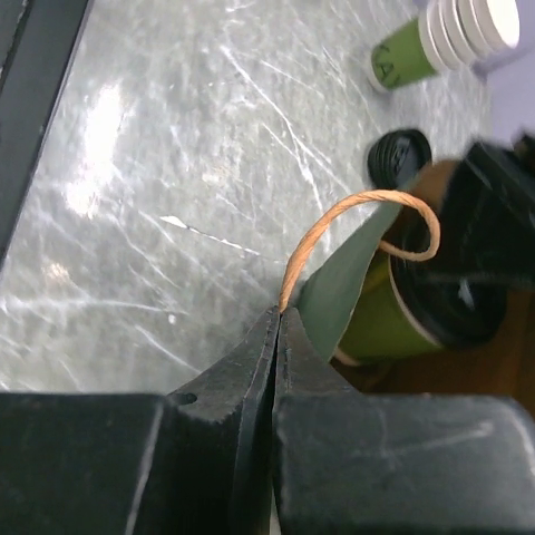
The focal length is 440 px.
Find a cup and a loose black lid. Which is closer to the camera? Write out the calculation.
Cup: at (381, 312), depth ≈ 27.8 cm
Loose black lid: at (398, 155), depth ≈ 59.2 cm
Compare the depths: 27.8 < 59.2
Closer to the camera: cup
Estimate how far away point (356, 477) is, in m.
0.030
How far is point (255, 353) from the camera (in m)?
0.102
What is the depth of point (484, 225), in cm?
19.6
